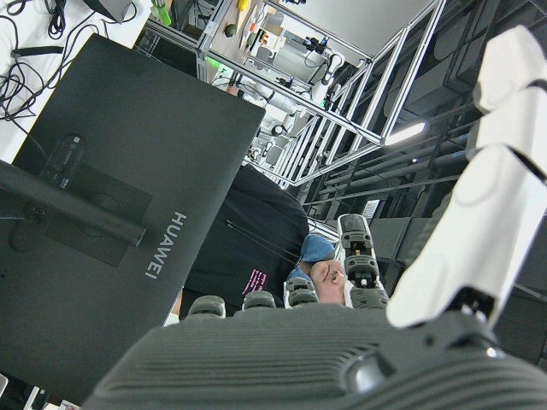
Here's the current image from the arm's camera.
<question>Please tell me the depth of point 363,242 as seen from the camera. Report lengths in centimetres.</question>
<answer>22.4 cm</answer>
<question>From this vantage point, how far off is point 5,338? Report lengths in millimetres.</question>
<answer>573 mm</answer>
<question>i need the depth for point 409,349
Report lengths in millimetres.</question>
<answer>80 mm</answer>
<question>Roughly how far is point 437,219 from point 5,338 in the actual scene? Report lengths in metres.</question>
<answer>0.668 m</answer>
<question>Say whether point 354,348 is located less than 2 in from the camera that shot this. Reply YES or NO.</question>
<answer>NO</answer>
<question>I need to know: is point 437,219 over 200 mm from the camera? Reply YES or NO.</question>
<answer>NO</answer>
